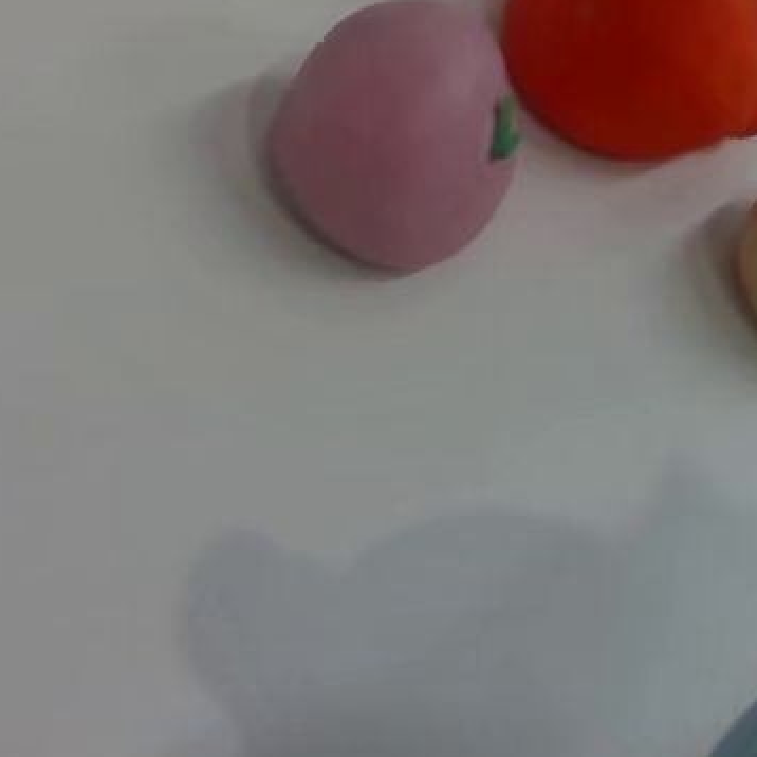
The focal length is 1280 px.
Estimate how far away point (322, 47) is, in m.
0.32
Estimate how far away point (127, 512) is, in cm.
27.7
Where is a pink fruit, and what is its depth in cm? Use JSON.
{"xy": [394, 134], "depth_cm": 30.4}
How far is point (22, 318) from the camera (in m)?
0.29
